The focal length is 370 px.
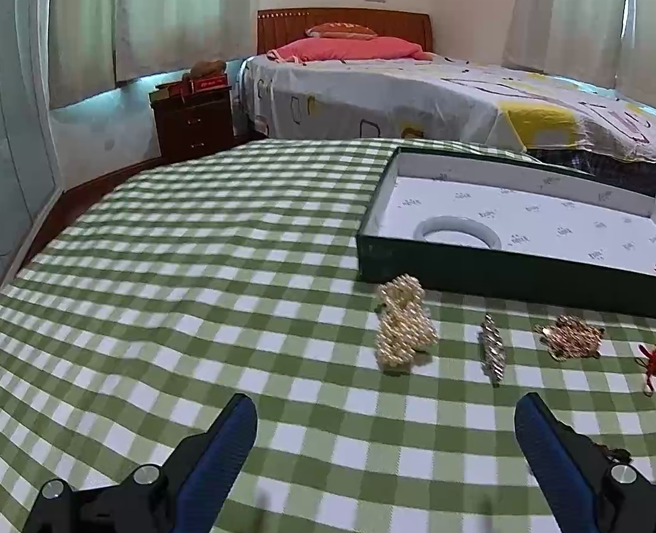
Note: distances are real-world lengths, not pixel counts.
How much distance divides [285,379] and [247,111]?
2.175m

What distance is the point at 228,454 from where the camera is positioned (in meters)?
0.089

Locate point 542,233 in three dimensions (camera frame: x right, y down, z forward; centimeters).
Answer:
(18.7, -3.3, 28.6)

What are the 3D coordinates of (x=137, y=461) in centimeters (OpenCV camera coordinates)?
(-9.5, 8.8, 14.1)

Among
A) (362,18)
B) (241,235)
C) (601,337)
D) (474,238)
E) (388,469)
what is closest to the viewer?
(388,469)

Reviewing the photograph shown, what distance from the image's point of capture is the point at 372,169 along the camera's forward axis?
0.426 m

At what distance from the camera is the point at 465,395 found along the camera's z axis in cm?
16.3

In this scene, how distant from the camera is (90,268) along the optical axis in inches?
11.51

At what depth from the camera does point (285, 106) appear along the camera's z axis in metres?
1.432

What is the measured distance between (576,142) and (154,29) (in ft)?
7.370

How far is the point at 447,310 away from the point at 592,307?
0.105m

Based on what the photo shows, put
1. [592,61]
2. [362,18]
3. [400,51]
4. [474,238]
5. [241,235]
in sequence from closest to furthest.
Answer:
[474,238], [241,235], [592,61], [400,51], [362,18]

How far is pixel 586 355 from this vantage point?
17.0 cm

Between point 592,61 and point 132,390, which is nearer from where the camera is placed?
point 132,390

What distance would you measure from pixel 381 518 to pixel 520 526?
2.23 inches

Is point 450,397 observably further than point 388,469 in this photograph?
Yes

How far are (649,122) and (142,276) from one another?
63.44 inches

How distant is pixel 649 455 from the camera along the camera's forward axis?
0.110 metres

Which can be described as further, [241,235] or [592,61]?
[592,61]

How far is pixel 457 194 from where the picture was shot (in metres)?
0.356

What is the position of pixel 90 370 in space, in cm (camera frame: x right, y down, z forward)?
(-15.3, 5.9, 19.1)

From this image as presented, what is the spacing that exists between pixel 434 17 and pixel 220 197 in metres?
2.865

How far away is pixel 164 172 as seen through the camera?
48.6 cm
